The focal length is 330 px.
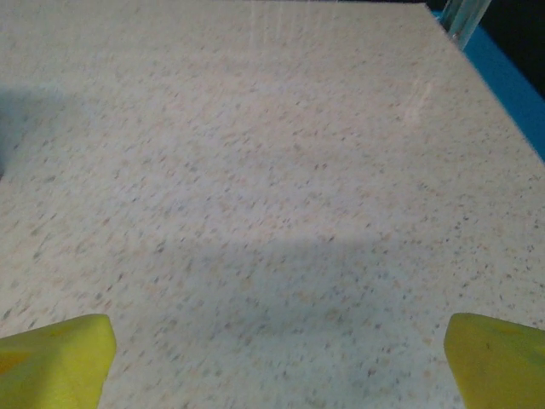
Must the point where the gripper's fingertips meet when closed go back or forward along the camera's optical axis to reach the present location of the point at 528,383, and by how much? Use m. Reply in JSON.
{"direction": "back", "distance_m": 0.028}

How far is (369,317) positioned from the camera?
0.197m

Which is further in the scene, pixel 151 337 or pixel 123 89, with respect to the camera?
pixel 123 89

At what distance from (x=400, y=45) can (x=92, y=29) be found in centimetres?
34.0

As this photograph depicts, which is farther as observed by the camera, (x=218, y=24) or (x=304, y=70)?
(x=218, y=24)

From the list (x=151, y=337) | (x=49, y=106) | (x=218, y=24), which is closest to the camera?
(x=151, y=337)

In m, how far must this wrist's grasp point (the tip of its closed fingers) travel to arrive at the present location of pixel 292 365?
0.100

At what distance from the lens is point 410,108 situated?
0.314 meters

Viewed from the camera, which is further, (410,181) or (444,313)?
(410,181)

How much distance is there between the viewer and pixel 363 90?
1.065 feet

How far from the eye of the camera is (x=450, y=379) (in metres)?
0.181

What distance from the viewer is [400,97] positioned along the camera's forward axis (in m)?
0.323

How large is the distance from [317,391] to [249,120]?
0.210 m

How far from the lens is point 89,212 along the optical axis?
0.734 feet

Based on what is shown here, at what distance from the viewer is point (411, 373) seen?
0.181m

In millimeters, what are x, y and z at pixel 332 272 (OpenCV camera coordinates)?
(37, 41, 212)

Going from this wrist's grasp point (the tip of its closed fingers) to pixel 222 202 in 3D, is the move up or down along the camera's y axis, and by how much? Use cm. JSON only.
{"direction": "up", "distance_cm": 3.9}

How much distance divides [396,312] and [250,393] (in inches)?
3.79

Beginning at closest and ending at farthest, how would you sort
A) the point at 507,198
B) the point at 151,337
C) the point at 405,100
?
the point at 151,337 → the point at 507,198 → the point at 405,100

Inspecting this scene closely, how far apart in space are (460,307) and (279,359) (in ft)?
0.383

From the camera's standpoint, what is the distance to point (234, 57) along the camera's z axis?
34.0 centimetres

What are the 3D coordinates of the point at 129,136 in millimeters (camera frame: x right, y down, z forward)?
(-115, -57, 266)

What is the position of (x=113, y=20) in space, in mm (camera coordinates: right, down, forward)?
(-177, -206, 364)

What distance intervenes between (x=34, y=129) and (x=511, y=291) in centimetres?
36.6

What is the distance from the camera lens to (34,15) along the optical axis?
1.173ft

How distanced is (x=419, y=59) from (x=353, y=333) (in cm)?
31.6

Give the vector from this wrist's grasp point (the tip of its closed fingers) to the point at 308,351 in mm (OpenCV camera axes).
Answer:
(18, 45, 91)
